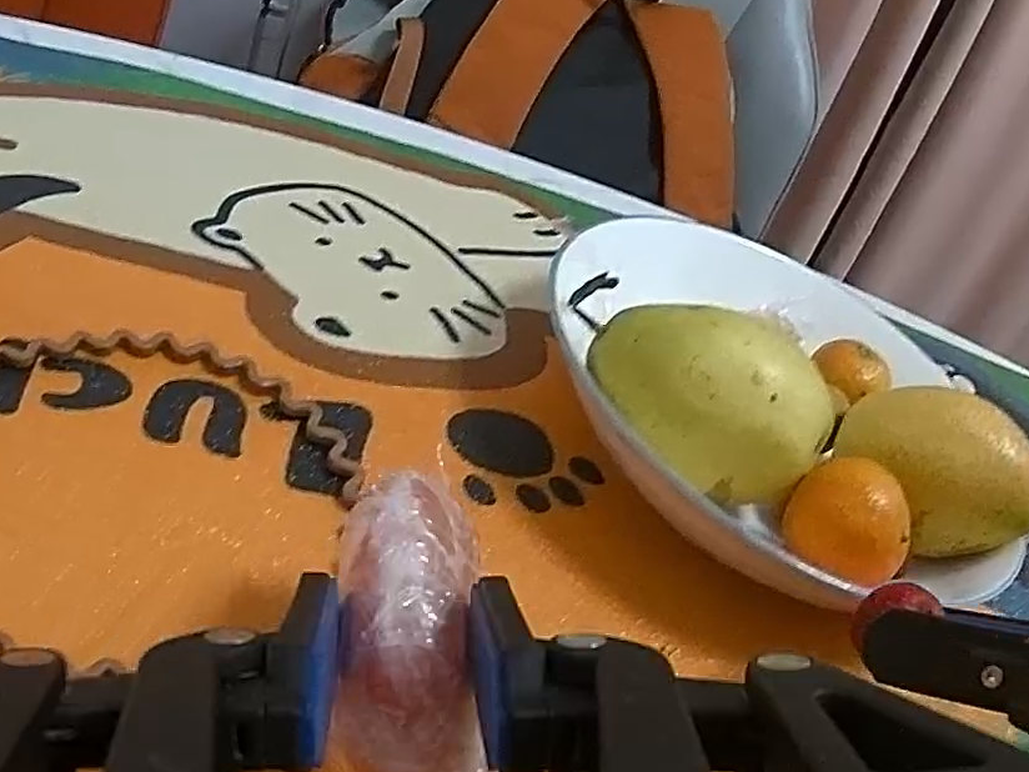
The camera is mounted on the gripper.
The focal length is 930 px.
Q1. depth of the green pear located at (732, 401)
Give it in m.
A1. 0.258

